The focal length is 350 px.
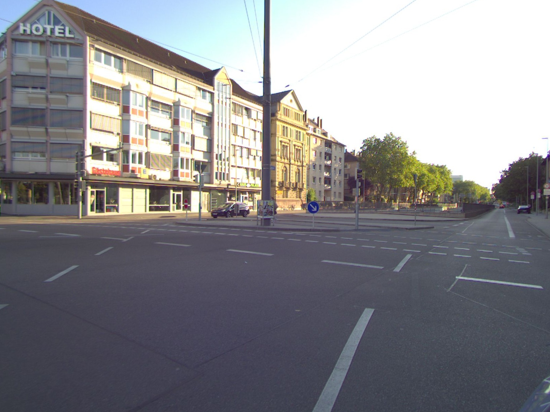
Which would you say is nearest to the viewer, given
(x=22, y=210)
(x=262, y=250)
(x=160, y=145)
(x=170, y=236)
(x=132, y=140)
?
(x=262, y=250)

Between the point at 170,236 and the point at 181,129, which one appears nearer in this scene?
the point at 170,236

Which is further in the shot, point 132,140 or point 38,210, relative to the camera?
point 132,140

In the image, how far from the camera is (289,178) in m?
65.7

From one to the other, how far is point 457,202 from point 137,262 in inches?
1377

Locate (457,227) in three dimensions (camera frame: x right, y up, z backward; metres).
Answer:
(11.58, -1.30, -22.64)

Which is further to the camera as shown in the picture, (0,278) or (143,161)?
(143,161)

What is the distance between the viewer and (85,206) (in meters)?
33.8

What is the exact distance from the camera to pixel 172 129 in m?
42.0

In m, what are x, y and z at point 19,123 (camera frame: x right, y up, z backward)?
(-23.51, 7.30, -32.28)

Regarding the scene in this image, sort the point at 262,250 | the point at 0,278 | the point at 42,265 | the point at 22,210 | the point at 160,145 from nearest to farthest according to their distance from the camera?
the point at 0,278, the point at 42,265, the point at 262,250, the point at 22,210, the point at 160,145

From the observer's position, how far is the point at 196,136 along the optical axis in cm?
4539

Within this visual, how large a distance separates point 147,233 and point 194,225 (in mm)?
4593

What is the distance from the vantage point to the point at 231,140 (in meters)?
50.5

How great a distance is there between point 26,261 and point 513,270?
11.0 metres

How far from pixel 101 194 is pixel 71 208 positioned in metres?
3.03

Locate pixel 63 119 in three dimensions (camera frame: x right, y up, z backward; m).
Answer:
(-19.74, 7.79, -32.75)

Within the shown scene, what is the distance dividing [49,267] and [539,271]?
1074cm

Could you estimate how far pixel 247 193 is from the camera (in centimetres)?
5306

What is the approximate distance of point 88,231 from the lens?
14.8 metres

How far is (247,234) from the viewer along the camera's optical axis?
14369mm

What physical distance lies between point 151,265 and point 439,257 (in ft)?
24.4

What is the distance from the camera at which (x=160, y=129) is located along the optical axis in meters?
40.7
